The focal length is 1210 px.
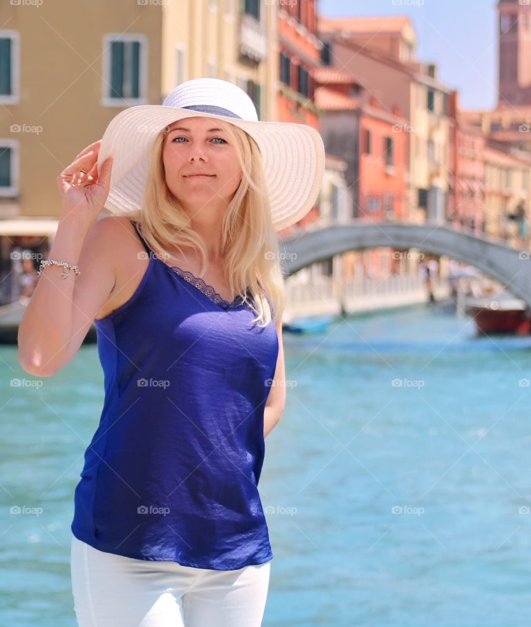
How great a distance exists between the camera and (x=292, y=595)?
5.16 meters

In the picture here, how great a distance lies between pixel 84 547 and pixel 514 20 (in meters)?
73.4

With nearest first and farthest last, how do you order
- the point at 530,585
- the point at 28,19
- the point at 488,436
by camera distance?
the point at 530,585 < the point at 488,436 < the point at 28,19

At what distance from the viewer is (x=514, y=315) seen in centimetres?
2141

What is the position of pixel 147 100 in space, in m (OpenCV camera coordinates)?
(-1.66, -3.01, 17.10)

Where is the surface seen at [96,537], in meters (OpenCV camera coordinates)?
(-0.20, 0.27, 1.45)

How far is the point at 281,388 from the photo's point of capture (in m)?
1.69

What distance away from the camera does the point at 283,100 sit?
23906 mm

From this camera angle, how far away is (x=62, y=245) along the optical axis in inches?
56.0

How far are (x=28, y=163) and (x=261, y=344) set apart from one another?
16.2m

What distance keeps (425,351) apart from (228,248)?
16.2 meters

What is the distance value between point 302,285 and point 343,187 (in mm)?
9067

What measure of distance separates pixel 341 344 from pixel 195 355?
56.6ft

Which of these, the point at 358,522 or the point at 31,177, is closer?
the point at 358,522

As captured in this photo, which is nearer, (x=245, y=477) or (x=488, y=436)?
(x=245, y=477)

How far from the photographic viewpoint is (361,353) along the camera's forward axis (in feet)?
57.2

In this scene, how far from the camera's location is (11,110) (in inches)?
679

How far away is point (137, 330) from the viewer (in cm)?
147

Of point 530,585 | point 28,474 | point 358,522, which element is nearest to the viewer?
point 530,585

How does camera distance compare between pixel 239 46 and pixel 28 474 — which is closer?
pixel 28 474

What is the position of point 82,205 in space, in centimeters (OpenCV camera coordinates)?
(-22, -13, 146)

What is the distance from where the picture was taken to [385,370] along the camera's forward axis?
50.1ft

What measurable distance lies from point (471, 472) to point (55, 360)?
7335 millimetres
